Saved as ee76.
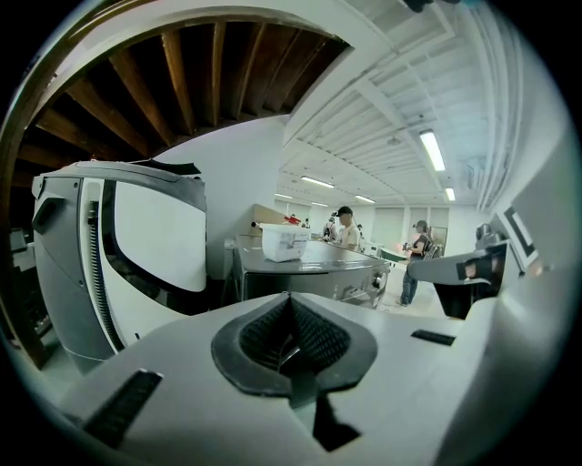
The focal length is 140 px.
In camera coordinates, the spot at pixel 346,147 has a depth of 2.28 m.
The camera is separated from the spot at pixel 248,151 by 1.48 m.
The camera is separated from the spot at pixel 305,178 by 3.72 m.
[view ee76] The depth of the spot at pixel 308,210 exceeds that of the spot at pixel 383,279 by 4.66 m.
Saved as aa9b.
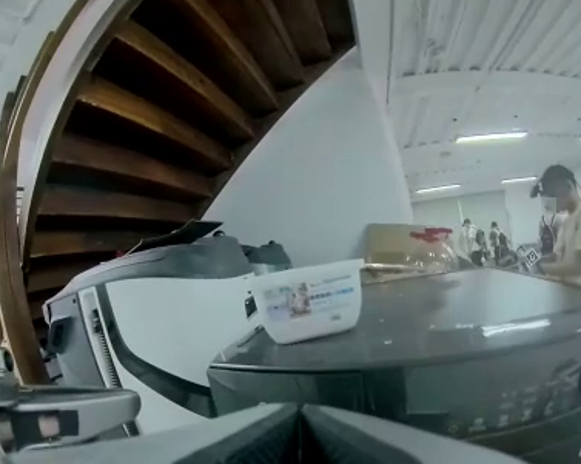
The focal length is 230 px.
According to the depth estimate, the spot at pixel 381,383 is 0.17 m from the camera.
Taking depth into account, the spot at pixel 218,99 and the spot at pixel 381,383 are 1.51 m apart.
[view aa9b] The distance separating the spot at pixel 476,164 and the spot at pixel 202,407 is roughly 5.23 m.
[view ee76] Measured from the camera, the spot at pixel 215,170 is 1.32 m away.
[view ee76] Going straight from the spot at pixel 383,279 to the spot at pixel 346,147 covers 2.66 m.
